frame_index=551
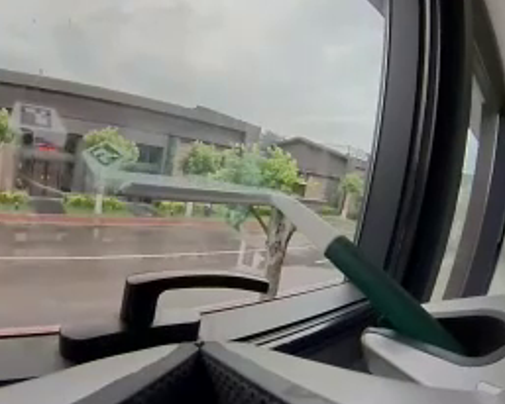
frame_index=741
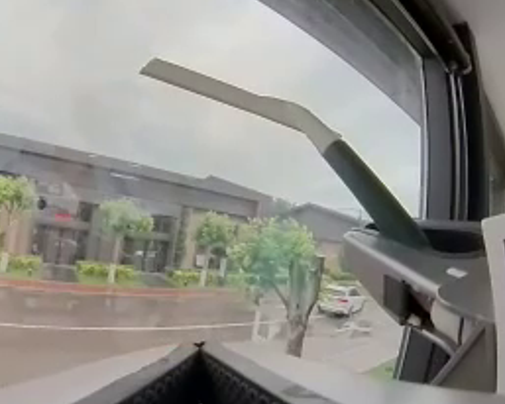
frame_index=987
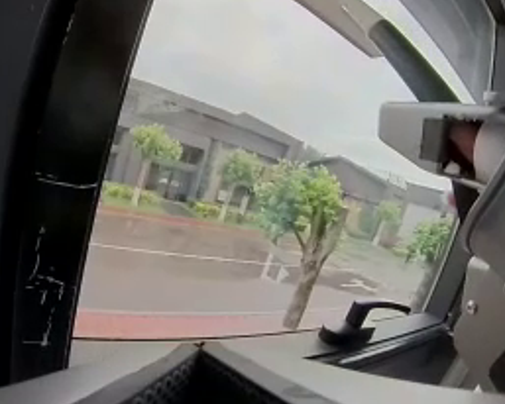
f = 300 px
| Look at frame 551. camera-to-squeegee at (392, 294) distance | 7.2 inches |
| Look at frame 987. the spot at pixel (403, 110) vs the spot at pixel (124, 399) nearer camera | the spot at pixel (124, 399) |
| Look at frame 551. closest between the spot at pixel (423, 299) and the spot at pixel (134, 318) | the spot at pixel (134, 318) |
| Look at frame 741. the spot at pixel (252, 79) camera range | 13.6 inches |
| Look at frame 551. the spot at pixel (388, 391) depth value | 2.8 inches |
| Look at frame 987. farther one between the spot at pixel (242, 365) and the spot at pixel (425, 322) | the spot at pixel (425, 322) |
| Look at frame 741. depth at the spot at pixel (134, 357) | 3.5 inches |
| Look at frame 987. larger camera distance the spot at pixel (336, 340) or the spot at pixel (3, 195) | the spot at pixel (336, 340) |
